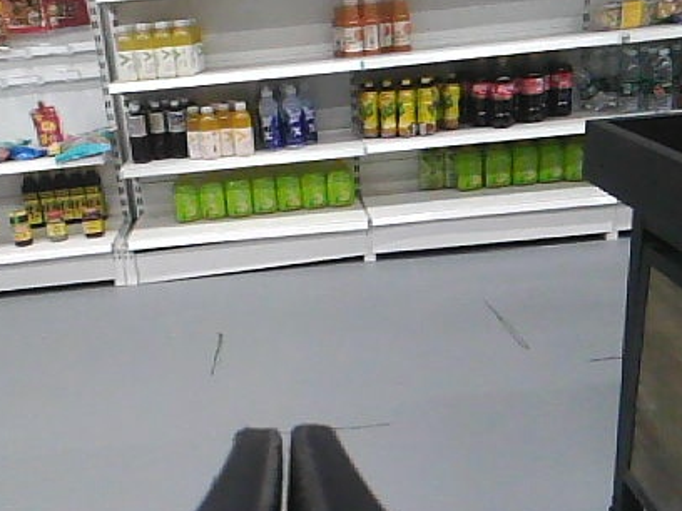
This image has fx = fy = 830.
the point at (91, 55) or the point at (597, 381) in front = The point at (597, 381)
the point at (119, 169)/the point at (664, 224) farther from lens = The point at (119, 169)
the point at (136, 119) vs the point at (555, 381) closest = The point at (555, 381)
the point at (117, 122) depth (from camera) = 3.14m
